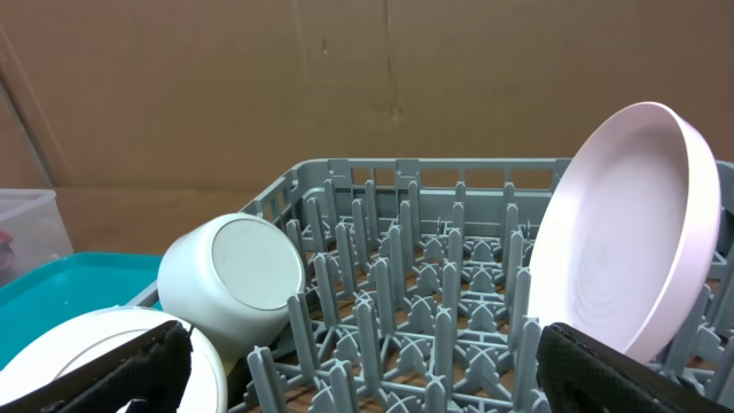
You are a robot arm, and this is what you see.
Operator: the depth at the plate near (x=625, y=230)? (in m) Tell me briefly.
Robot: Estimated at 0.244 m.
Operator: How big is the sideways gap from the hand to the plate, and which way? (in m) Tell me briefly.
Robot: Best guess: 0.173 m to the right.
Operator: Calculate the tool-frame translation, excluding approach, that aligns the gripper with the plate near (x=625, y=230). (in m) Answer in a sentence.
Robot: It's 0.173 m to the right and 0.045 m down in the gripper's frame.
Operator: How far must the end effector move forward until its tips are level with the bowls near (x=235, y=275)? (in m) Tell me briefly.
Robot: Still 0.153 m.
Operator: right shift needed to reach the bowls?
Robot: no
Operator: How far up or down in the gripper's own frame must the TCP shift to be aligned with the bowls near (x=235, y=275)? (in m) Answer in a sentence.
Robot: The TCP, moving up or down in the gripper frame to center on the bowls near (x=235, y=275), needs to go 0.089 m down.
